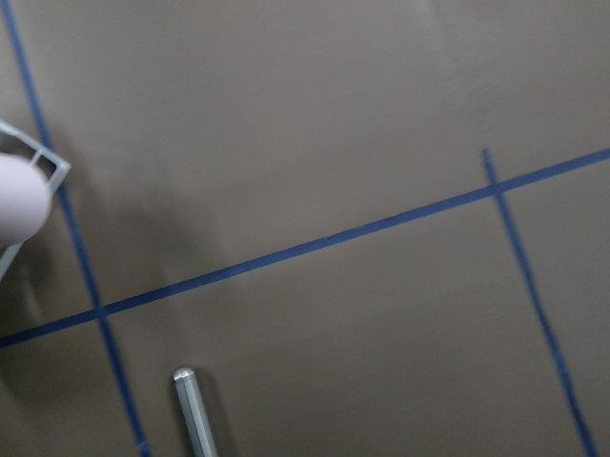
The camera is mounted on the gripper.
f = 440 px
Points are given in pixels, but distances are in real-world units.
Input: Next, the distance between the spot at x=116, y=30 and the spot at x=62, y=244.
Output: About 21.5 centimeters
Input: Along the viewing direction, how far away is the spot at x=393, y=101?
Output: About 42.2 centimeters
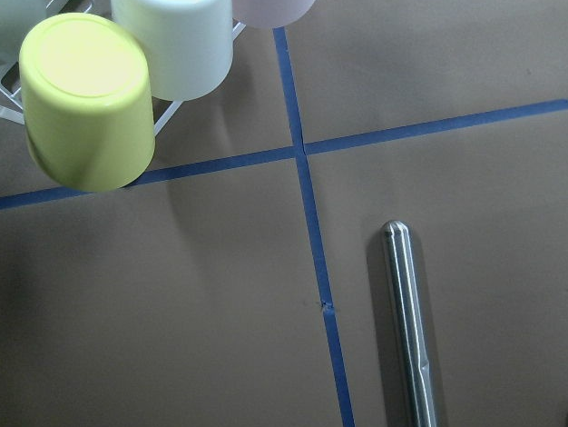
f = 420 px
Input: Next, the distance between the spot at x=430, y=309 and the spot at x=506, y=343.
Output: About 7.2 centimeters
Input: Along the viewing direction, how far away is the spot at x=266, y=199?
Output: About 35.2 centimeters
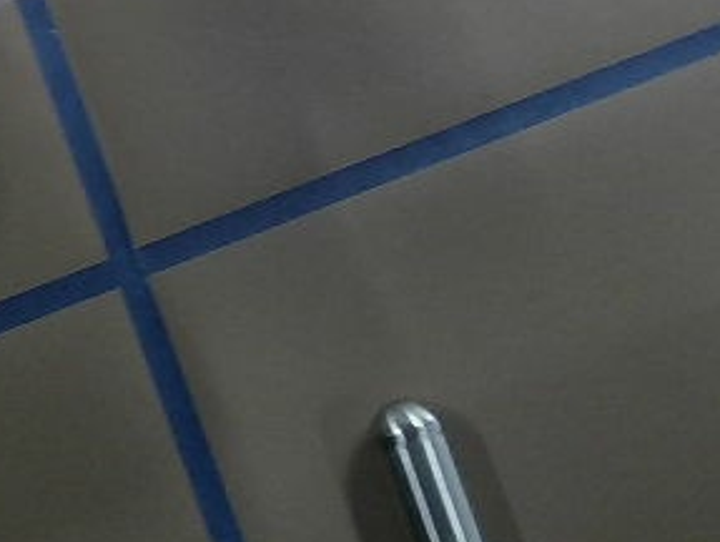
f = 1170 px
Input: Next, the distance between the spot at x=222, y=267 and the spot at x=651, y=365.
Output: About 14.3 centimeters
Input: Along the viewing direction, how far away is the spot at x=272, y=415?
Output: About 37.9 centimeters
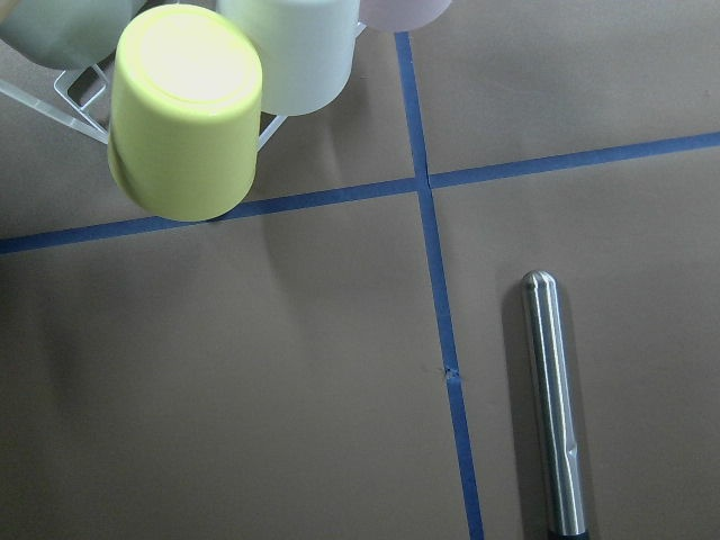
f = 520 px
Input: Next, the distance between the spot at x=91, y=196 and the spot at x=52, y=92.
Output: About 7.6 centimeters
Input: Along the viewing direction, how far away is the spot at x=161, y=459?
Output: About 35.9 centimeters
